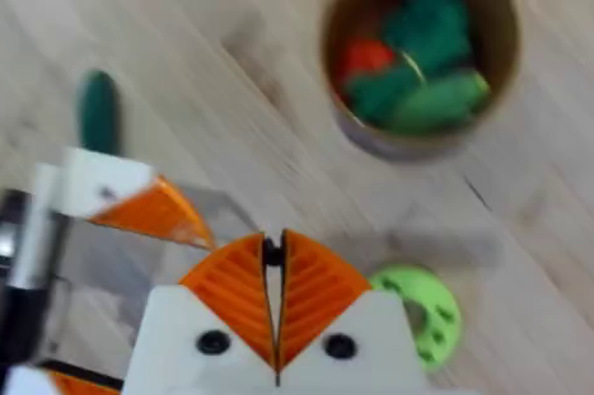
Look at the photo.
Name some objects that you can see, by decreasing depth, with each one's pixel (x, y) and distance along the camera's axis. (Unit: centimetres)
green block: [99, 118]; 43.3 cm
green ring: [439, 338]; 40.3 cm
red block: [368, 55]; 36.0 cm
green block: [373, 97]; 34.2 cm
green block: [434, 33]; 34.1 cm
green block: [448, 100]; 33.1 cm

